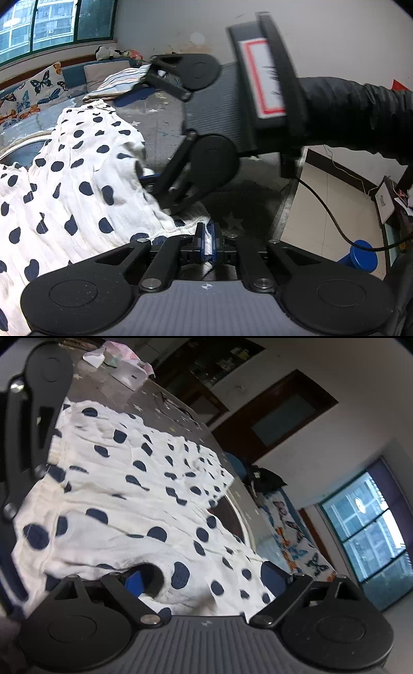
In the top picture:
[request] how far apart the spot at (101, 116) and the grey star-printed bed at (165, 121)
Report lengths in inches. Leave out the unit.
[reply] 5.4
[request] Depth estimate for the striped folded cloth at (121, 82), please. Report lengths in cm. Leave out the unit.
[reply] 46.6
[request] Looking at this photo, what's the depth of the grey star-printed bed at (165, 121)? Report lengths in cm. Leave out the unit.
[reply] 36.3
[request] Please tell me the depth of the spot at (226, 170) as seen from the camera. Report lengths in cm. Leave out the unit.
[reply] 14.5
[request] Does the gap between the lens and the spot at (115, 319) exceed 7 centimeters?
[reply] no
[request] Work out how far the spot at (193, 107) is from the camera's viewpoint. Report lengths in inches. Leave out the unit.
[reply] 5.9
